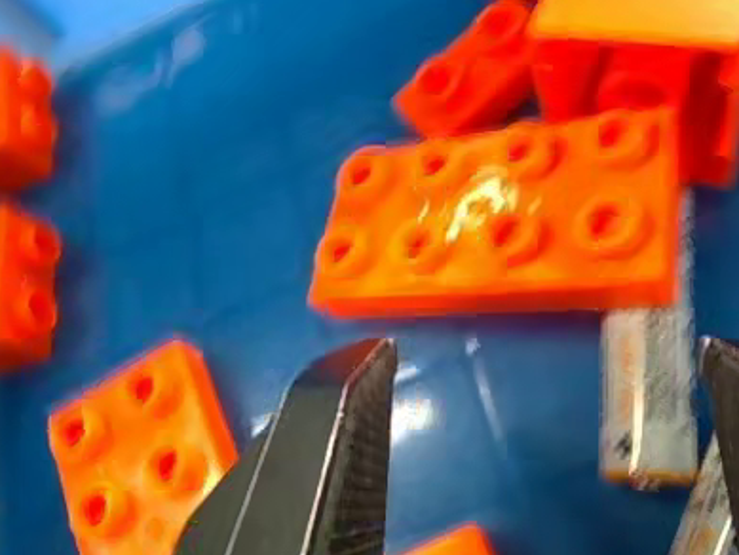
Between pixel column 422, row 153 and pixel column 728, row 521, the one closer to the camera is pixel column 728, row 521.
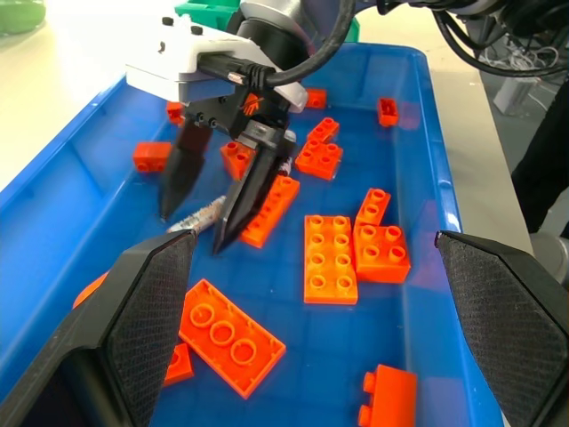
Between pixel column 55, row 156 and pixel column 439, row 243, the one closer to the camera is pixel column 439, row 243.
